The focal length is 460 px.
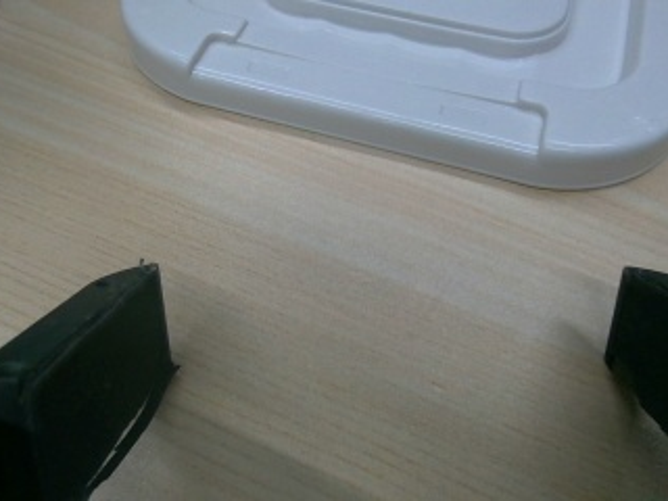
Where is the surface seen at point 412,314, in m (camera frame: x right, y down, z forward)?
(0.018, 0.014, 0.101)

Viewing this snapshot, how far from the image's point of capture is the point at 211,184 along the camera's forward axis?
0.390 feet

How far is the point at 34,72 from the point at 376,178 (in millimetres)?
111

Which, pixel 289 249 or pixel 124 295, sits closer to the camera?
pixel 124 295

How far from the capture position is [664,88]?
4.46 inches

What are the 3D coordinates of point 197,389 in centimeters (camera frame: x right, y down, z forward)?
(-2.8, 2.9, 9.5)

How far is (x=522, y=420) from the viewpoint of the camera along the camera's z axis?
0.295ft

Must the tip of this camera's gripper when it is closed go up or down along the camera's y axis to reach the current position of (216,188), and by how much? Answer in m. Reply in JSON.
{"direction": "up", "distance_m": 0.022}

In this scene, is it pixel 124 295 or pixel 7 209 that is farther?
pixel 7 209

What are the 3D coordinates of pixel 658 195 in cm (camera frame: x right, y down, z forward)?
(8.3, -1.4, 11.3)

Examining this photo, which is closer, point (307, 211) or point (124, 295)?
point (124, 295)

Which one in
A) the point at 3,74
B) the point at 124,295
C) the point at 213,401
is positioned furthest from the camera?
the point at 3,74

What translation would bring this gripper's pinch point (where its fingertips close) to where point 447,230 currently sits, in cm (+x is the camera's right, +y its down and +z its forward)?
(1.6, -1.1, -0.2)

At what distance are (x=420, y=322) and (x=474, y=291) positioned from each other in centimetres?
1.5

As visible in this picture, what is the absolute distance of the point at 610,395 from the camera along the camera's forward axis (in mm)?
92

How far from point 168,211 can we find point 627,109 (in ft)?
0.387

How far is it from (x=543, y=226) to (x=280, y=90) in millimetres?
75

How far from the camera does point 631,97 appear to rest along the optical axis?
11.2cm

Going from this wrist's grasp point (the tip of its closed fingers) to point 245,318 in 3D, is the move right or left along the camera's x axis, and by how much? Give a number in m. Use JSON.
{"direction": "left", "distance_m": 0.031}

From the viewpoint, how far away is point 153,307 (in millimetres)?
76

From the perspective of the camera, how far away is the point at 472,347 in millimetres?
97

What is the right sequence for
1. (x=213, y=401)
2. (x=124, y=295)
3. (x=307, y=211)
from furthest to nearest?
(x=307, y=211) → (x=213, y=401) → (x=124, y=295)

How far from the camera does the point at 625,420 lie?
8.9cm

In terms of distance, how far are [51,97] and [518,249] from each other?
138 mm

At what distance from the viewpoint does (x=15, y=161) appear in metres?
0.124

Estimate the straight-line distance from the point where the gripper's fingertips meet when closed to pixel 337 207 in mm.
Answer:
21

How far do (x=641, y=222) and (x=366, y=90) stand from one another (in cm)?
7.7
